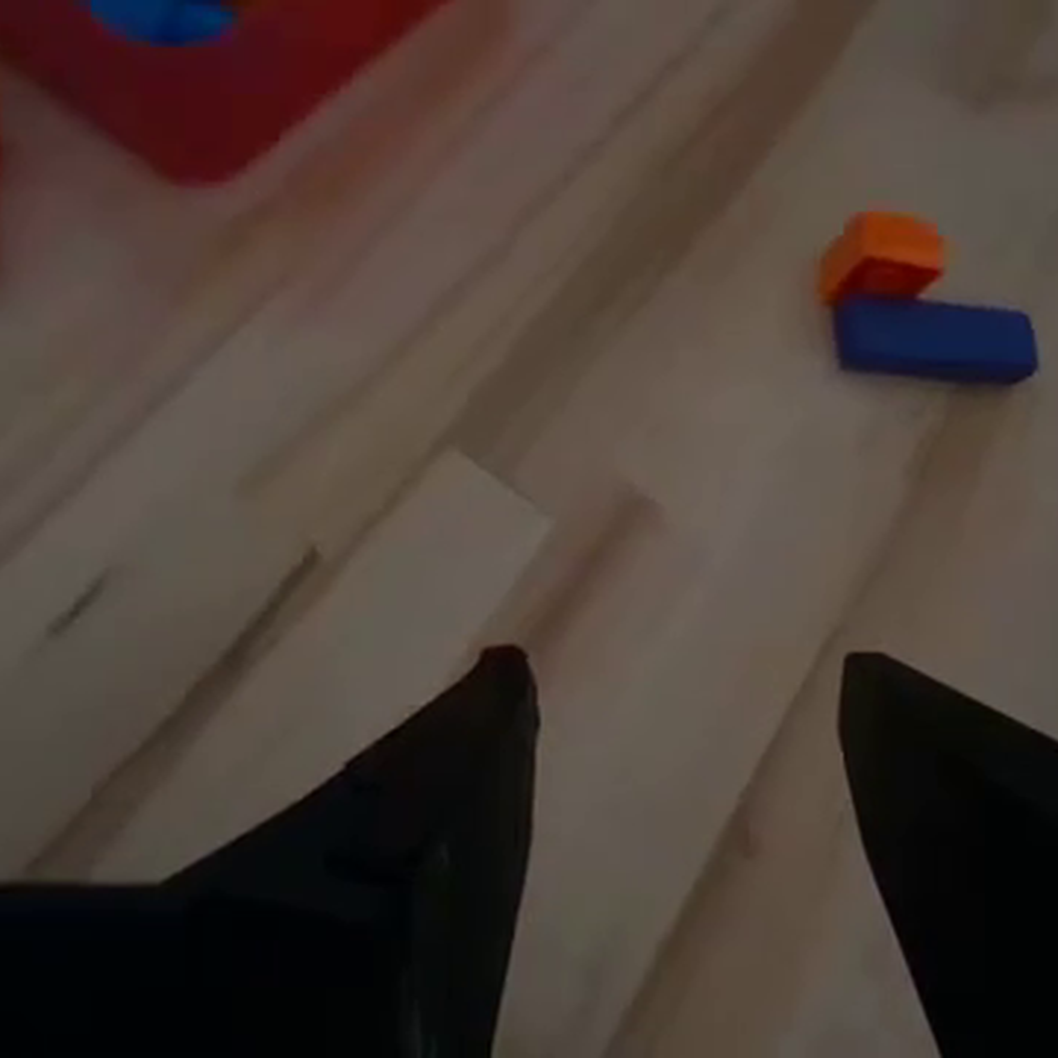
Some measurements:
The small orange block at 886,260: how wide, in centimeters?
2.8 cm
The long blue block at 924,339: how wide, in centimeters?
2.7 cm
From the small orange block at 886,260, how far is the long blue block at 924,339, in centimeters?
3.3 cm
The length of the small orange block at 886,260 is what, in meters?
0.041 m
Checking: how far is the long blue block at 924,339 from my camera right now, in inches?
13.3 in
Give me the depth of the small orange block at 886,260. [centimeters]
32.5 cm
